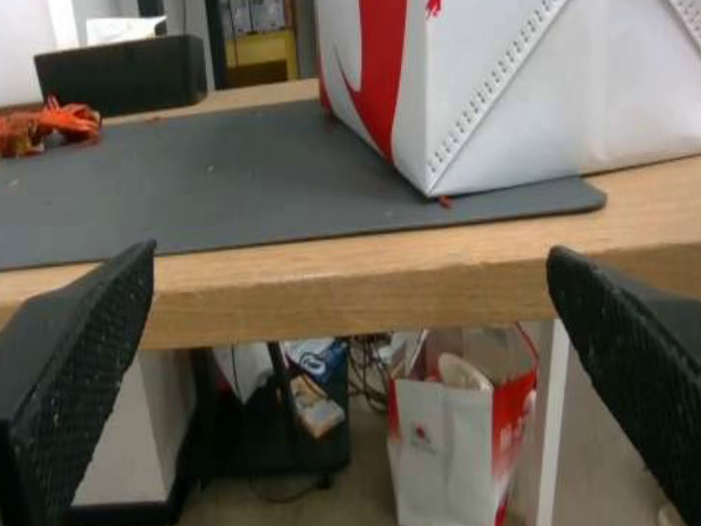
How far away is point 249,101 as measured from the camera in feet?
2.168

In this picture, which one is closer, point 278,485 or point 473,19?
point 473,19

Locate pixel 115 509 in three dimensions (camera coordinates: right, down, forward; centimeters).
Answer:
(-56.2, 44.1, 108.7)

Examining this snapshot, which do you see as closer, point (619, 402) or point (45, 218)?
point (619, 402)

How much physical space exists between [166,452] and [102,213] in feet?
3.076

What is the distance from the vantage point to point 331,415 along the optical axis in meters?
1.214

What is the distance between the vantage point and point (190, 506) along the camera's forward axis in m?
1.144

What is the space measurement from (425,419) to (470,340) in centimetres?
22.6

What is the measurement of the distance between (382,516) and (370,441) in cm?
20.0

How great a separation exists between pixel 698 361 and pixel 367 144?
293mm

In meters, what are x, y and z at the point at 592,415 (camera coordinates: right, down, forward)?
(0.632, 0.301, 1.305)

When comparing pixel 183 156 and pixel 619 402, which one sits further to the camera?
pixel 183 156

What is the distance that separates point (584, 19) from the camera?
0.780 ft

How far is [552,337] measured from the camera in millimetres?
845

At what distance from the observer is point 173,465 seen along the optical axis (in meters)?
1.135

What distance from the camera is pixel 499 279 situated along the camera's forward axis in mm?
191

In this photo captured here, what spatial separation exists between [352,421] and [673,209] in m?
1.195

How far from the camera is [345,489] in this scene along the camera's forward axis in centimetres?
116.5

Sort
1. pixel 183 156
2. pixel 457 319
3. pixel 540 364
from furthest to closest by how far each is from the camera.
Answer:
pixel 540 364, pixel 183 156, pixel 457 319

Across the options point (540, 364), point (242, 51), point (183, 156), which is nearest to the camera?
point (183, 156)

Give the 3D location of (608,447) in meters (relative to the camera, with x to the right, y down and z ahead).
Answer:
(0.628, 0.340, 1.223)

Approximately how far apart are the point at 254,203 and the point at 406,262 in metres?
0.113

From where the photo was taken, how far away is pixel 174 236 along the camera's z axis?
0.785 ft
